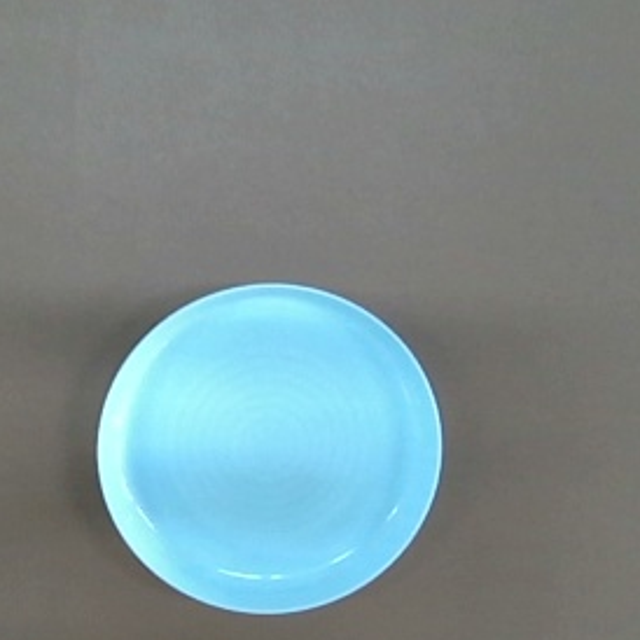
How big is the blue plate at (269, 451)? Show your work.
Real span ≈ 18.4 cm
Edge pixels: (99, 449), (440, 449)
Span in pixels = 440 - 99 = 341 px
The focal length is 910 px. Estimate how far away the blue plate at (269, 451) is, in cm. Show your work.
Distance from the camera = focal length × real span / span in pixels = 910 × 18.4 / 341 = 49.1 cm
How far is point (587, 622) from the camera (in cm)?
53.0
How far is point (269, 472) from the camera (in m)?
0.502
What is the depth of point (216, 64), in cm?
45.9
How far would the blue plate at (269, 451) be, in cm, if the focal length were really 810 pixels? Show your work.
Distance from the camera = focal length × real span / span in pixels = 810 × 18.4 / 341 = 43.7 cm
